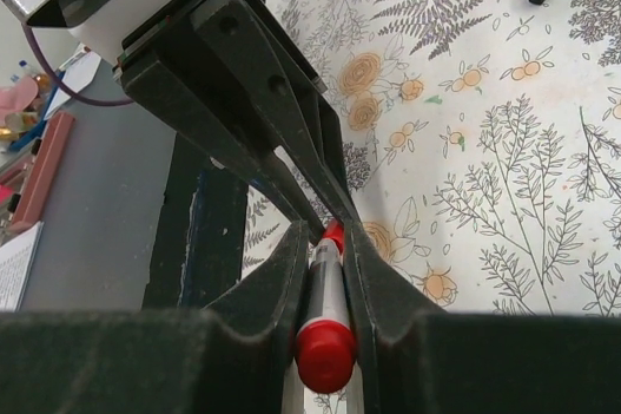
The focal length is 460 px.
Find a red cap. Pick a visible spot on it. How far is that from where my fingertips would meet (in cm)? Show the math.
Where the fingertips would meet: pixel (328, 231), depth ≈ 14.9 cm
Red cap: pixel (325, 343), depth ≈ 7.4 cm
Forward = object depth - fingertip depth = 7.4 - 14.9 = -7.5 cm
Right of the fingertips ≈ 0.0 cm
Down from the fingertips ≈ 0.9 cm
Distance = sqrt(forward^2 + right^2 + down^2) = sqrt((-7.5)^2 + 0.0^2 + 0.9^2) = 7.6 cm
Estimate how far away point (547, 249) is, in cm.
21.8
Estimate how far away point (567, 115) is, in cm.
24.1
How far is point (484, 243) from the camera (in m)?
0.239
